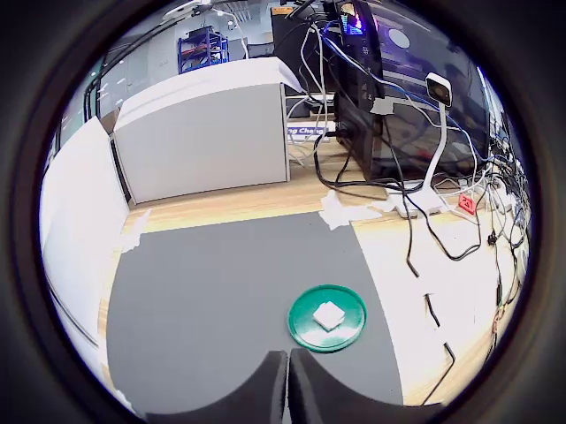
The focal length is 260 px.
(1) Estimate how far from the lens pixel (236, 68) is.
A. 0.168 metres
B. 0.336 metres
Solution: B
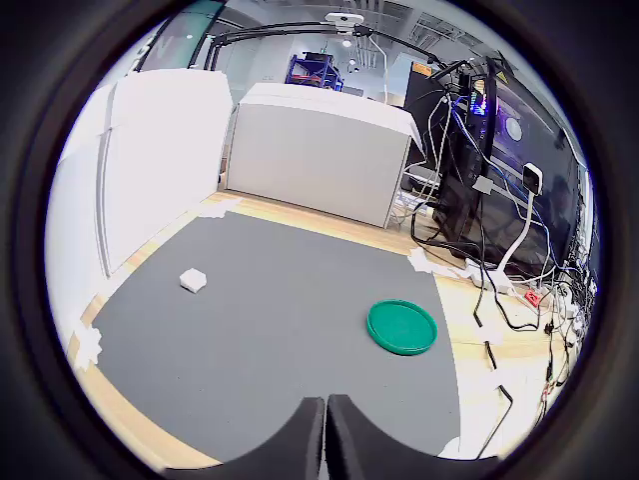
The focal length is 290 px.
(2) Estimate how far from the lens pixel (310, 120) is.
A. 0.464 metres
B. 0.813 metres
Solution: A
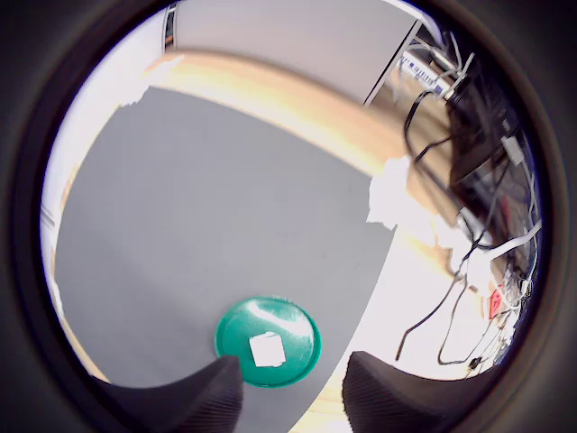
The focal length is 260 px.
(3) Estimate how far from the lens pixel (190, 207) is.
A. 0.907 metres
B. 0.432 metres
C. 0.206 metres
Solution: C
